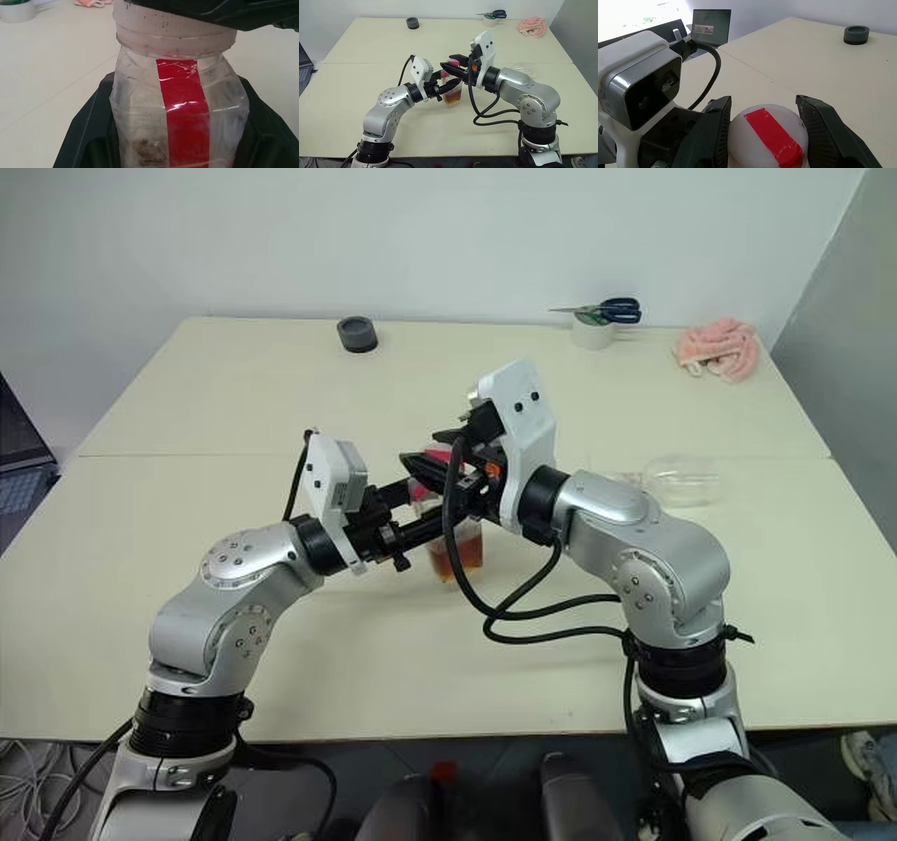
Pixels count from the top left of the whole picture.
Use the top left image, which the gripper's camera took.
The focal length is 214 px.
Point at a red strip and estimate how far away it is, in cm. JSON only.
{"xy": [185, 130], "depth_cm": 5.7}
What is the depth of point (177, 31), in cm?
5.6
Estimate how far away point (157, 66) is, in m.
0.061
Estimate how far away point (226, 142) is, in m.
0.060
